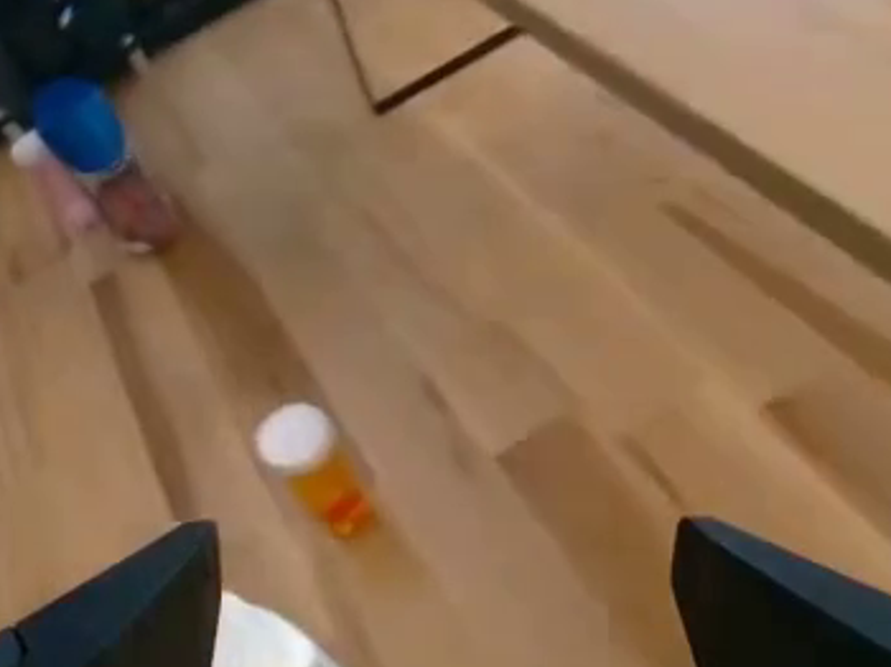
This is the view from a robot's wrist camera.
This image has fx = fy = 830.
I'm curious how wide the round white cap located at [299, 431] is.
2.9 cm
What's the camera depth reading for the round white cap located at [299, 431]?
29.7 cm
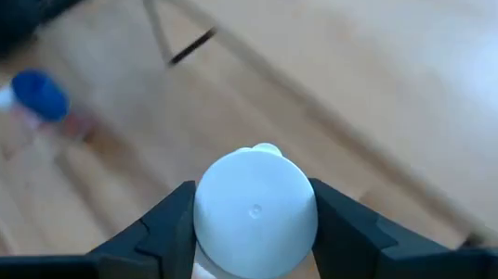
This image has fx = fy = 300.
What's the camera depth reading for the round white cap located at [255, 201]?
9.2 cm
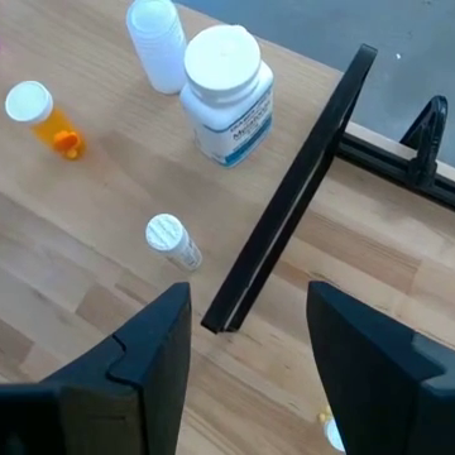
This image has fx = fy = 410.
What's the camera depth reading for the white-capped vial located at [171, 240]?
20.0 cm
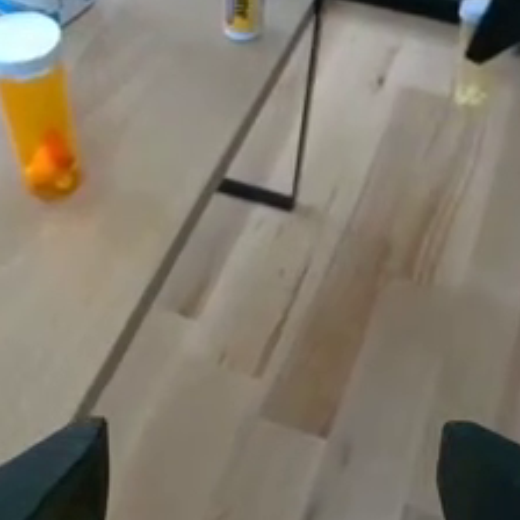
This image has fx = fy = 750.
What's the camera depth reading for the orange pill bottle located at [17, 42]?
23.4 cm
